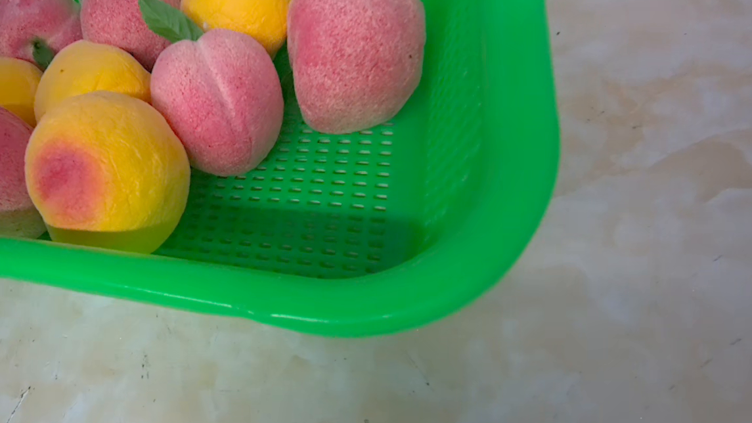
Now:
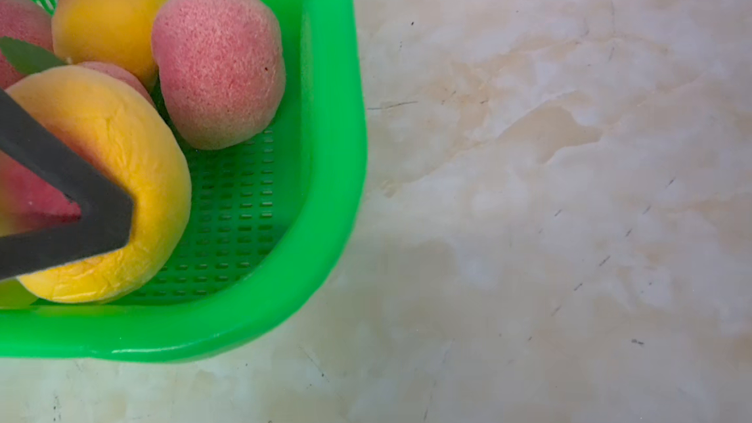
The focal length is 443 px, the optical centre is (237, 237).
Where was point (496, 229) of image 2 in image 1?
[640, 264]
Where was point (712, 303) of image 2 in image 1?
out of view
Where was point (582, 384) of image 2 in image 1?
out of view
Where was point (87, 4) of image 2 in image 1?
out of view
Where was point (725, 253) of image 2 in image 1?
out of view
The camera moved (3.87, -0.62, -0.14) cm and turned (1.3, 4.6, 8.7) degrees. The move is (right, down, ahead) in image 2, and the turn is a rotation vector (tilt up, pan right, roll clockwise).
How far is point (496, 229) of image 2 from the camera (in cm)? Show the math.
In image 1: (640, 264)
Lens distortion: small
With the camera's turn undone = (640, 264) rotated by (-1.3, -4.6, -8.7) degrees = (580, 217)
Disparity in x = 580 - 496 = 84 px
Pixels from centre = 580 - 237 = 343 px
Depth = (focal length * move right - pixels from centre * move ahead) / disparity = (443 * 3.87 - 343 * (-0.14)) / 84 = (1714.41 - (-48.02)) / 84 = 1762.43 / 84 = 21.0 cm
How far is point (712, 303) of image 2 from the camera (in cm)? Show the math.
In image 1: out of view, so can't triangulate
Depth by eye: about 17.4 cm
